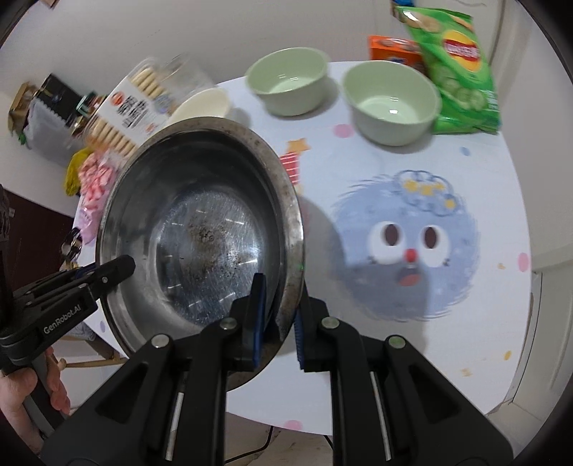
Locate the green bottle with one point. The camera can't see the green bottle from here.
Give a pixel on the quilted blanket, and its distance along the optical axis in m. I can't spot any quilted blanket.
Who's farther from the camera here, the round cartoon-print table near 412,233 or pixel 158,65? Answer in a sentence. Out of the round cartoon-print table near 412,233 and pixel 158,65, the one further from the camera is pixel 158,65.
